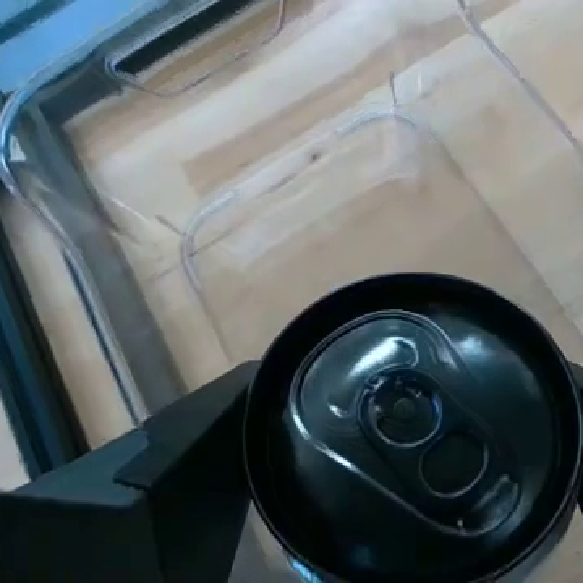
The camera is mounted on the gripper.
[request] how far from the black-topped soda can located at 412,404 are the gripper tips right now
(in cm)
[reply] It's 2.4 centimetres.
